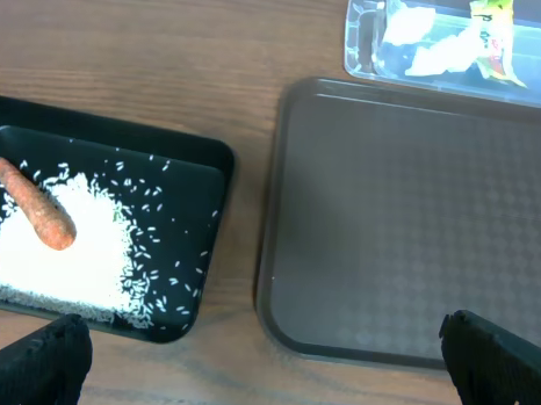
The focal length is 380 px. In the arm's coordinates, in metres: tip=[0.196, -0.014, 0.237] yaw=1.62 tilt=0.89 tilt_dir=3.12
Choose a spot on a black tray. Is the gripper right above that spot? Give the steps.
Black tray: at (99, 122)
Where the gripper would land: (236, 361)
Gap right in the image ≈ -0.143 m
Gap up in the image ≈ 0.210 m
Image right, in the arm's axes = (cos(yaw), sin(yaw)) = (cos(1.62), sin(1.62)) = (-0.049, 0.999)
Image up, in the arm's axes = (-sin(yaw), cos(yaw)) = (-0.999, -0.049)
Move = gap right × image right + gap up × image up = -0.143 × (-0.049, 0.999) + 0.210 × (-0.999, -0.049) = (-0.203, -0.153) m
Goal = tip + move = (0.196, -0.014) + (-0.203, -0.153) = (-0.007, -0.167) m
Length of the move = √((-0.203)² + (-0.153)²) = 0.254 m
Lined up (within 0.02 m)? 0.254 ≥ 0.02, so no
